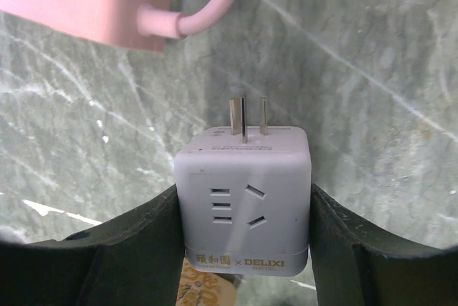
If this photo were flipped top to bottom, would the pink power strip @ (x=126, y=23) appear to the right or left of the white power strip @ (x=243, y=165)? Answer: left
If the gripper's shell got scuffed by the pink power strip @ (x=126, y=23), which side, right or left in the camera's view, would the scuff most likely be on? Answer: left
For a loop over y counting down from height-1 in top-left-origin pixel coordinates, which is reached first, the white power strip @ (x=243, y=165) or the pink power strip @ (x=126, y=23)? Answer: the white power strip
